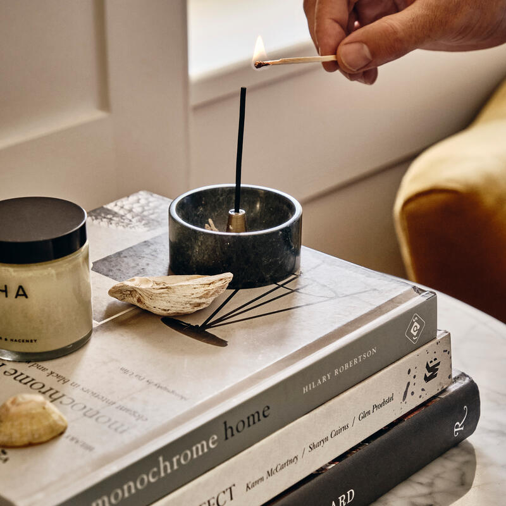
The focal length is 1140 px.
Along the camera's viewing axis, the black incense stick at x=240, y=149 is 86.2 cm out.
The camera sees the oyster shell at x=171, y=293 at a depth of 80.6 cm.
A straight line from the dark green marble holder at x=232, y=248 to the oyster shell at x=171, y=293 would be 6.2 cm long.
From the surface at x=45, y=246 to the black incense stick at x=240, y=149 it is 19.6 cm.
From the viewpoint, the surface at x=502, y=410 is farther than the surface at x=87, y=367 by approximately 17.4 cm.
